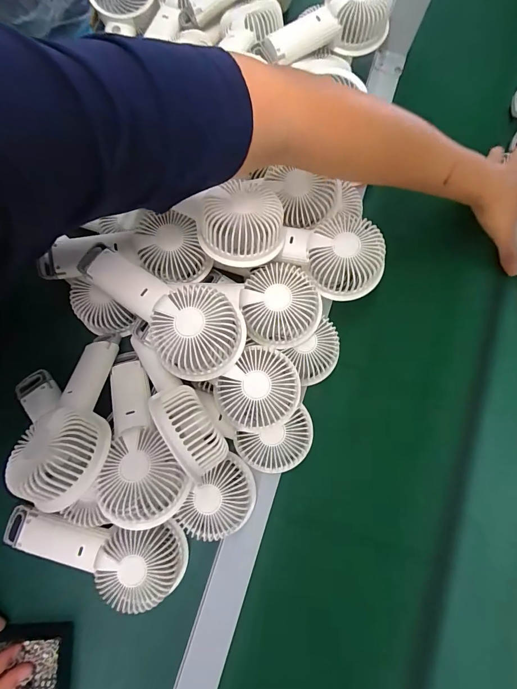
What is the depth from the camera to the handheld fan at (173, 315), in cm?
32.6
